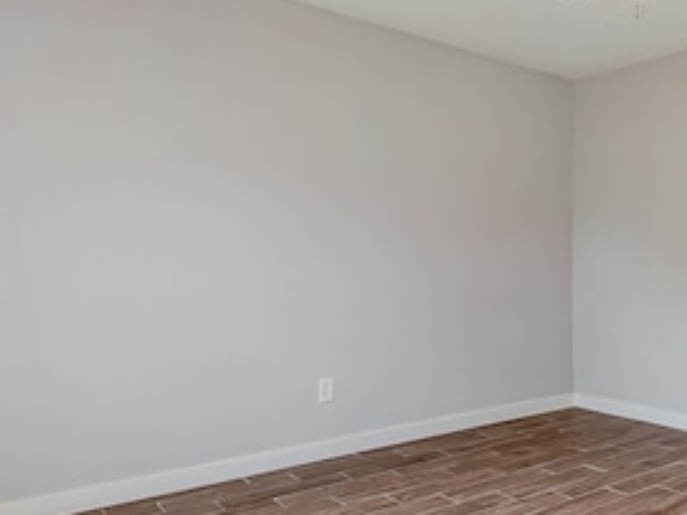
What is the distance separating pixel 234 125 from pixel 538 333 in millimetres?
2471

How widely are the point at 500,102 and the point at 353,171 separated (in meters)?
1.26

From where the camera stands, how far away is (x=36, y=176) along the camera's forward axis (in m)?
3.27

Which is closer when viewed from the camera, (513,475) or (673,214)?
(513,475)

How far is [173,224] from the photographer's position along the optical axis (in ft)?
11.6

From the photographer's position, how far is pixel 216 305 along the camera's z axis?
363cm

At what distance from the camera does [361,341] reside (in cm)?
401

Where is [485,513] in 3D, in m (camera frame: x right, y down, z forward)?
(0.63, 1.13, 2.92)

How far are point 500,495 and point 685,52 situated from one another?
2.99 metres

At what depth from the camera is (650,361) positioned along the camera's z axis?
426 cm

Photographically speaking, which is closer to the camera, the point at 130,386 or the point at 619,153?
the point at 130,386

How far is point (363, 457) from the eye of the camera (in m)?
3.86

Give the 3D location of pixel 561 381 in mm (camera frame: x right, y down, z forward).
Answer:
(1613, 924, 4791)

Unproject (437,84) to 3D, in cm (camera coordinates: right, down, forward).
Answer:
(61, -108, 428)

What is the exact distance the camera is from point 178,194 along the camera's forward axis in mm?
3539

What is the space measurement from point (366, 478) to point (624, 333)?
2.13 m

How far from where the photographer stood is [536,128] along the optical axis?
4.68m

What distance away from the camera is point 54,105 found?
3.30 m

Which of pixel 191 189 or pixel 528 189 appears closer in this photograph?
pixel 191 189

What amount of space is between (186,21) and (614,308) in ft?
10.4

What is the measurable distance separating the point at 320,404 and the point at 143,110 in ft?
5.67
